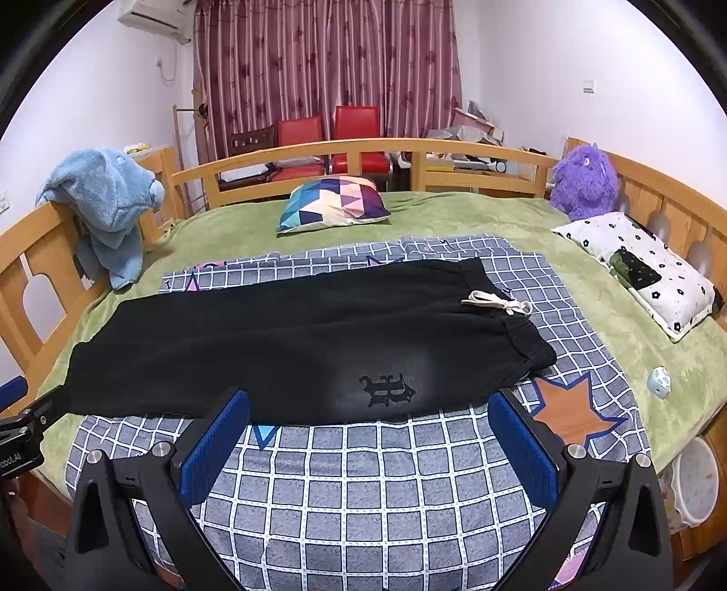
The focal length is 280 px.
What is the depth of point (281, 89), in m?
1.726
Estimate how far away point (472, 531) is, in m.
0.215
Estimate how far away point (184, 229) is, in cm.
97.8
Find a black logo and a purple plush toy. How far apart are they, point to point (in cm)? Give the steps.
Black logo: pixel (386, 389), depth ≈ 36.2 cm
Purple plush toy: pixel (586, 182), depth ≈ 82.9 cm
Gap across the image ≈ 110.4 cm
Depth gap = 82.9 - 36.2 = 46.7 cm
Total distance = √(gap across the image² + depth gap²) = √(110.4² + 46.7²) = 119.9 cm
